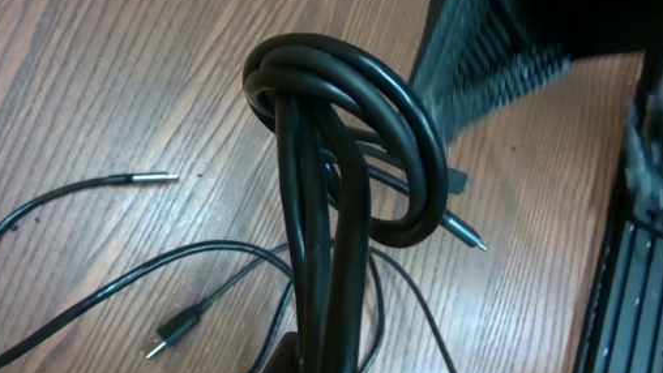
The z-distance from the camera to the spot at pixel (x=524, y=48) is 15 cm.
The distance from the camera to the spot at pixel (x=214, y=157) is 30 cm.
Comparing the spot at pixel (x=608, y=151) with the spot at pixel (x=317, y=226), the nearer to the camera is the spot at pixel (x=317, y=226).
